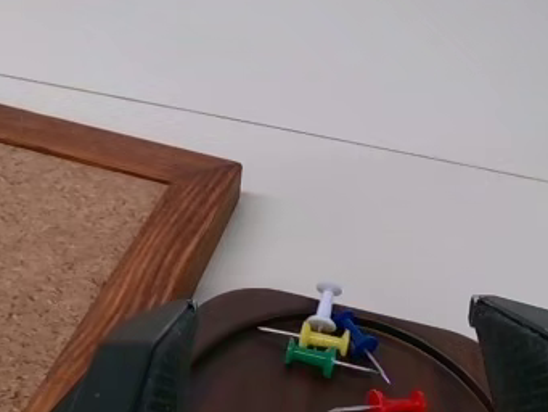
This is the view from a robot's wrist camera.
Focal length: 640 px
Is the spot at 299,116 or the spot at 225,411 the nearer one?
The spot at 225,411.

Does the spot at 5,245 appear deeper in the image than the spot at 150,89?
No.

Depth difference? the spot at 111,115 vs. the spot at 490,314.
159 mm.

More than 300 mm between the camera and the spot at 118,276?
No.

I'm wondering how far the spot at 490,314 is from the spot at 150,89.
208 mm.

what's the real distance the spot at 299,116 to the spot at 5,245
137 mm.

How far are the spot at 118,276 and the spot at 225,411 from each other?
47 mm.

